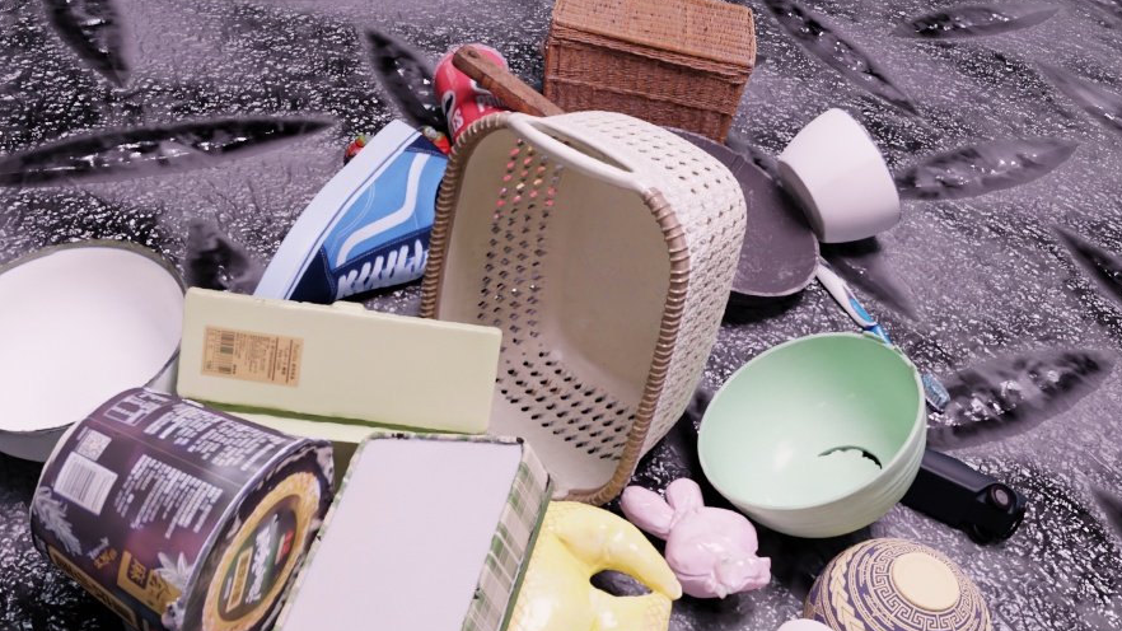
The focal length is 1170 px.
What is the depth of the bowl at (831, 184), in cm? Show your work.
Endpoints: (806, 125), (879, 234)
True size: about 11.5 cm
Apparent size = sqrt((879 - 806)^2 + (234 - 125)^2) = 131 px
Distance from the camera = focal length * true size / apparent size = 1170 * 11.5 / 131 = 102.7 cm
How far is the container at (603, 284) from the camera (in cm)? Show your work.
Endpoints: (593, 110), (595, 505)
True size: about 25.4 cm
Apparent size = sqrt((595 - 593)^2 + (505 - 110)^2) = 395 px
Distance from the camera = focal length * true size / apparent size = 1170 * 25.4 / 395 = 75.2 cm
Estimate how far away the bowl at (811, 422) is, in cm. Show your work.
Endpoints: (698, 434), (927, 434)
True size: about 15.1 cm
Apparent size = 927 - 698 = 229 px
Distance from the camera = focal length * true size / apparent size = 1170 * 15.1 / 229 = 77.1 cm
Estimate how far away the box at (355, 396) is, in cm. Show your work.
Endpoints: (177, 370), (490, 417)
True size: about 19.1 cm
Apparent size = sqrt((490 - 177)^2 + (417 - 370)^2) = 317 px
Distance from the camera = focal length * true size / apparent size = 1170 * 19.1 / 317 = 70.5 cm
